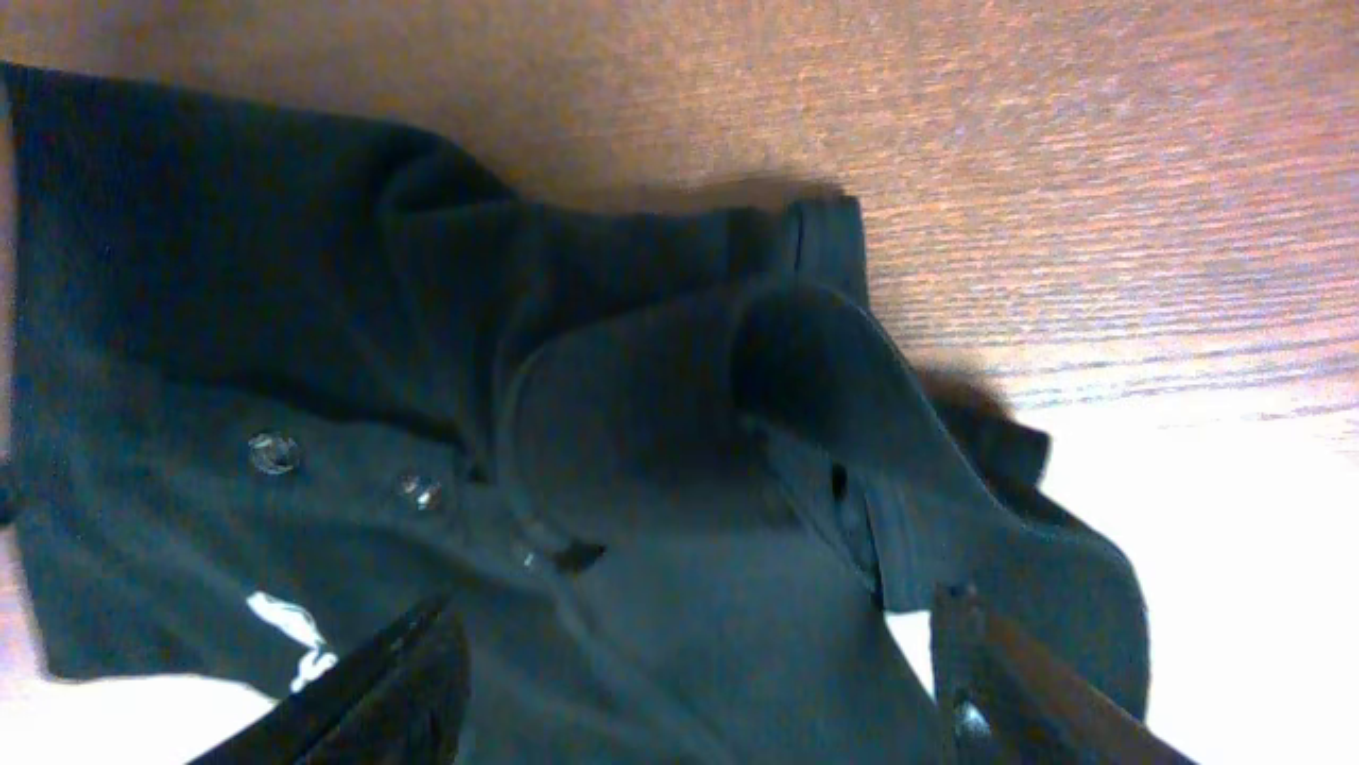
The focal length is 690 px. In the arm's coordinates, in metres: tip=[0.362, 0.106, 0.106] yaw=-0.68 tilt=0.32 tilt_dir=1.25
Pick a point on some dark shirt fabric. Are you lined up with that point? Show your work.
Dark shirt fabric: pixel (621, 438)
Going straight down, the gripper lands at: (709, 487)
Gap right in the picture ≈ -0.021 m
Gap up in the picture ≈ 0.011 m
Picture right, in the arm's axes = (cos(yaw), sin(yaw)) = (cos(-0.68), sin(-0.68)) = (0.778, -0.629)
Picture up, in the arm's axes = (-sin(yaw), cos(yaw)) = (0.629, 0.778)
Move = gap right × picture right + gap up × picture up = -0.021 × (0.778, -0.629) + 0.011 × (0.629, 0.778) = (-0.009, 0.022) m
New position = tip + move = (0.362, 0.106) + (-0.009, 0.022) = (0.353, 0.128) m
Length of the move = √((-0.009)² + 0.022²) = 0.024 m
Lined up (within 0.02 m)? 0.024 ≥ 0.02, so no
